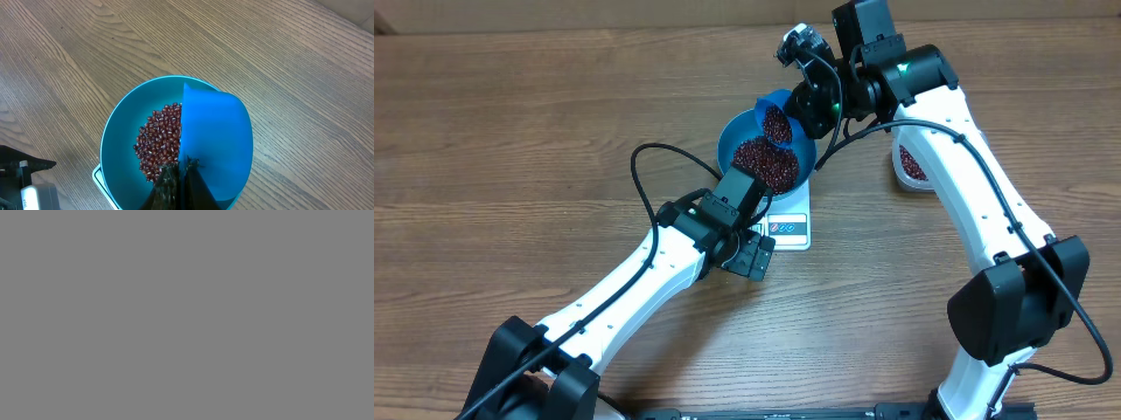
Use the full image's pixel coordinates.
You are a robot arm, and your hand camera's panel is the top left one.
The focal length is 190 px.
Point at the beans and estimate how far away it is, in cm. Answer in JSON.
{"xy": [159, 143], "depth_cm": 25.8}
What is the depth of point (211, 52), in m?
0.33
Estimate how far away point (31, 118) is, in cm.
36.0
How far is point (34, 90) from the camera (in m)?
0.37
